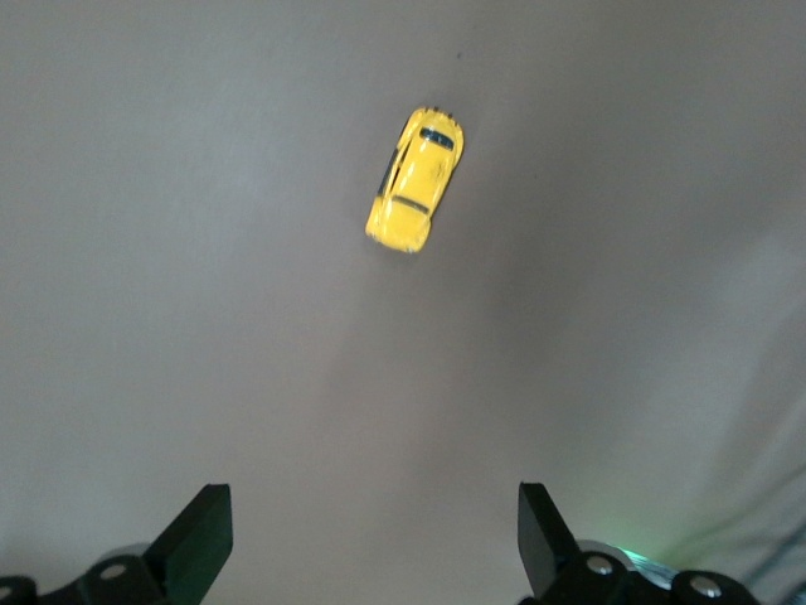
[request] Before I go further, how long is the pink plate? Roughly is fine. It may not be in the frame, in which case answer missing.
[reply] missing
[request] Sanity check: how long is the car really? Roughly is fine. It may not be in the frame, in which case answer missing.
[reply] Approximately 0.10 m
